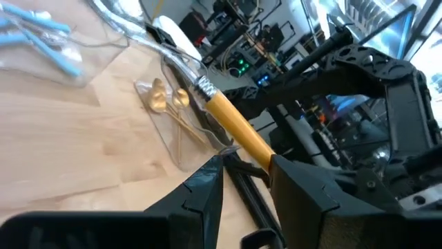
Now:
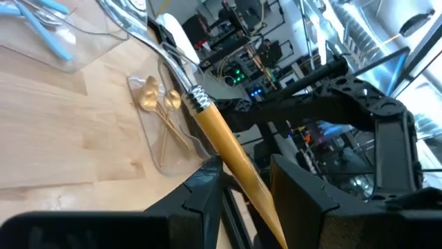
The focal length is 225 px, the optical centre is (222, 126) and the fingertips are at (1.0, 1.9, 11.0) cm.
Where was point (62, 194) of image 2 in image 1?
[93, 199]
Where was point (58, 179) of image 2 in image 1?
[86, 186]
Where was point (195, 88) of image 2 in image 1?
[200, 79]
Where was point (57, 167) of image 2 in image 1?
[84, 175]
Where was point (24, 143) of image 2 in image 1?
[52, 157]
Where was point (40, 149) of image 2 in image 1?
[66, 160]
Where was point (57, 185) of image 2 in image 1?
[87, 191]
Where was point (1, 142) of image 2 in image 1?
[32, 159]
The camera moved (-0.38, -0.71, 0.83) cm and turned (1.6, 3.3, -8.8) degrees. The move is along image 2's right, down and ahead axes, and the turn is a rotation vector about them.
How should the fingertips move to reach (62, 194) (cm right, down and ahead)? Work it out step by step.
In image 1: (93, 199)
Lens distortion: small
With the camera's turn undone = (93, 199) rotated by (-1.6, -3.3, 8.8) degrees = (63, 186)
Disparity in y = 186 − 194 = -8 px, too small to triangulate
Depth by eye ≈ 25.6 cm
Right of the camera ≈ -18.5 cm
Down from the camera ≈ 7.9 cm
From the fingertips = (right, down, depth) − fingertips = (-18.5, 7.9, 25.6) − (1.0, 1.9, 11.0) = (-19.5, 6.0, 14.6) cm
Would closing now pinch that exact spot? no
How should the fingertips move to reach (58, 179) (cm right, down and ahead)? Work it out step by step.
In image 1: (86, 186)
Lens distortion: small
With the camera's turn undone = (86, 186) rotated by (-1.6, -3.3, 8.8) degrees = (58, 172)
Disparity in y = 172 − 179 = -7 px, too small to triangulate
Depth by eye ≈ 25.9 cm
Right of the camera ≈ -19.2 cm
Down from the camera ≈ 6.2 cm
From the fingertips = (right, down, depth) − fingertips = (-19.2, 6.2, 25.9) − (1.0, 1.9, 11.0) = (-20.2, 4.3, 14.9) cm
Would closing now pinch that exact spot? no
